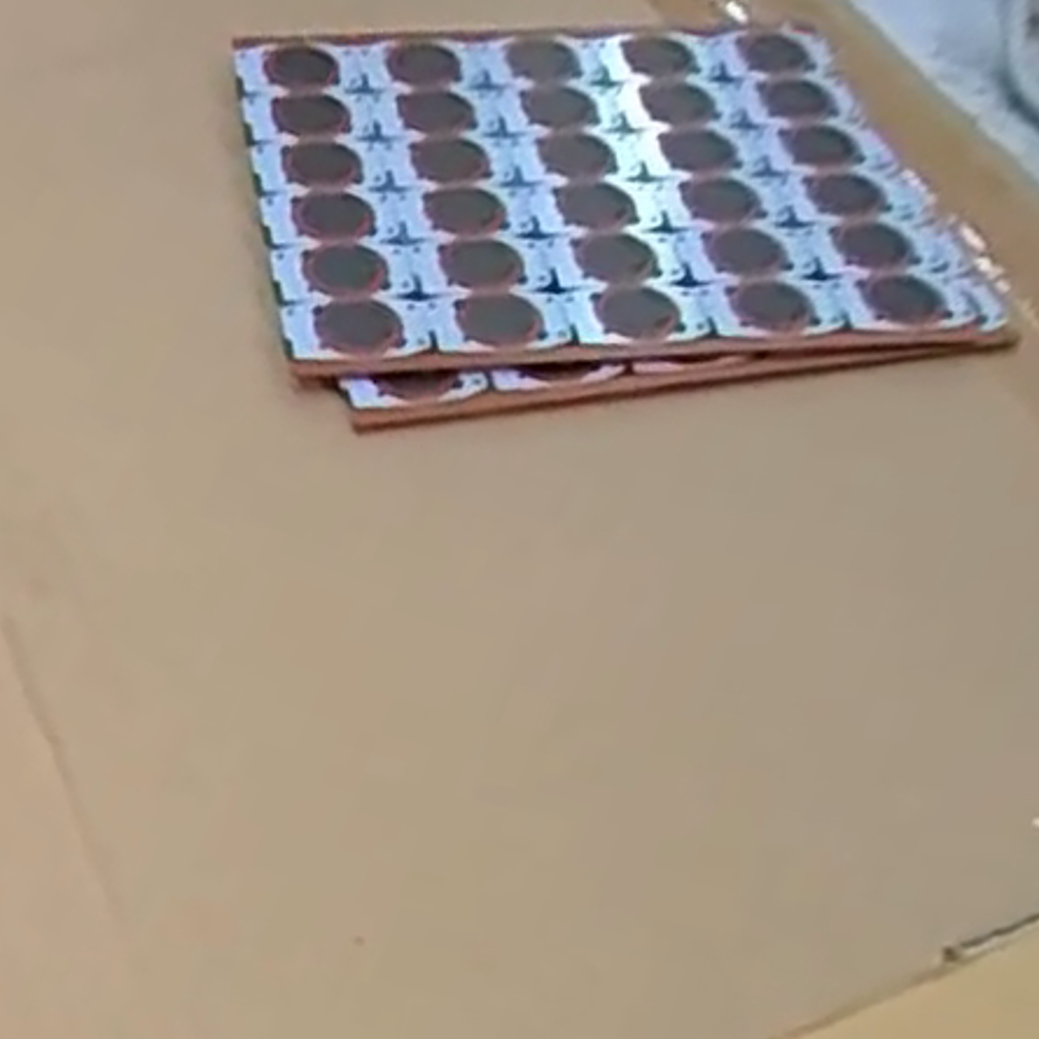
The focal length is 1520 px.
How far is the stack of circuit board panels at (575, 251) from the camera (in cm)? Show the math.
Edges: (283, 349), (995, 261)
Actual size ≈ 16.6 cm
Size in the image = √((995 − 283)² + (349 − 261)²) = 717 px
Distance from the camera = focal length × actual size ÷ size in the image = 1520 × 16.6 ÷ 717 = 35.2 cm
